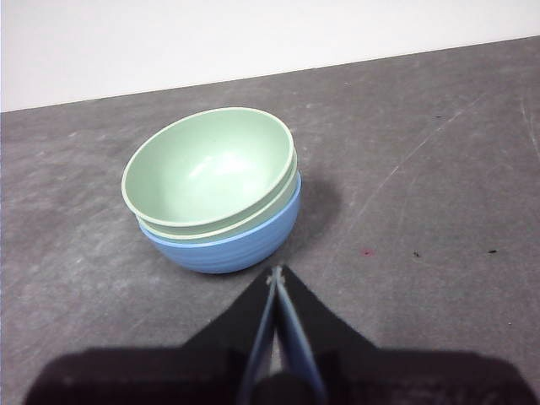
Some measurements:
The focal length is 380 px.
> Point 263,67 farther than point 294,384 by?
636 millimetres
> How far back from the lens is point 61,299?
325 millimetres
> How far off is point 186,49 from whoever took this picture?
729 millimetres
> I need to know if point 2,230 is closer than 800 millimetres to the camera. Yes or no?
yes
